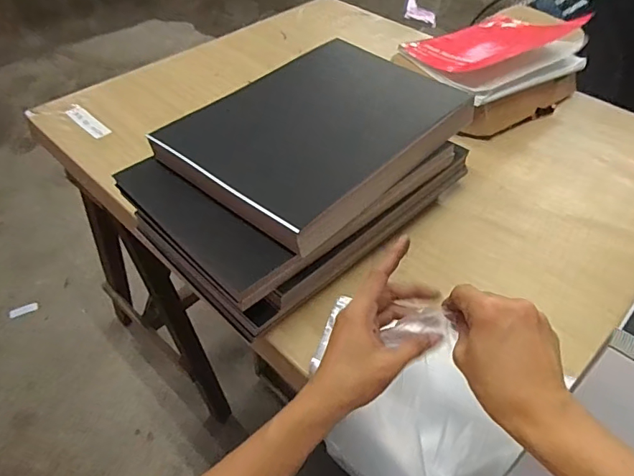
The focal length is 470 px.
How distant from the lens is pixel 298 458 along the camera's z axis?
37.6cm

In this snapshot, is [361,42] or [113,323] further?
[113,323]

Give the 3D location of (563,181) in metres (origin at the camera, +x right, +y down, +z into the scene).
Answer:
(0.413, -0.095, 0.804)

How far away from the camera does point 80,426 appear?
1.46 metres

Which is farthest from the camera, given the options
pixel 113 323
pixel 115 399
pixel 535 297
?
pixel 113 323

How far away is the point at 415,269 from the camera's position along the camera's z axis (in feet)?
2.09

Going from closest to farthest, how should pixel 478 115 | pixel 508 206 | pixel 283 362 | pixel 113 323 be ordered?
1. pixel 283 362
2. pixel 508 206
3. pixel 478 115
4. pixel 113 323

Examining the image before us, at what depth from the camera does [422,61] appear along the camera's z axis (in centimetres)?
87.7

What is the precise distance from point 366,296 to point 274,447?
0.14 metres

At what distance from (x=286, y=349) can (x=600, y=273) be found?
440 mm

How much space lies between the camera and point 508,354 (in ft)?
1.04

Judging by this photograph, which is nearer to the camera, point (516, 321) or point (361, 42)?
point (516, 321)

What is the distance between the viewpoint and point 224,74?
42.41 inches

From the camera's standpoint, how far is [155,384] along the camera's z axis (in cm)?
153.9

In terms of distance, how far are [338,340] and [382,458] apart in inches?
6.11

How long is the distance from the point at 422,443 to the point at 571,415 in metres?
0.16

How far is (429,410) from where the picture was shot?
42.7 cm

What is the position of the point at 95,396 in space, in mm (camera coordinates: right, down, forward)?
(-724, 516, 1533)

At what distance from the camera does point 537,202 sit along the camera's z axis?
0.77 meters

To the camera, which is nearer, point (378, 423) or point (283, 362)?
point (378, 423)

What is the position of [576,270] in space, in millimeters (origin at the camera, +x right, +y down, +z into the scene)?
(356, 44, 662)

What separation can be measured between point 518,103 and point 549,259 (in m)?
0.36

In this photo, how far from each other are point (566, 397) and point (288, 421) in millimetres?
201
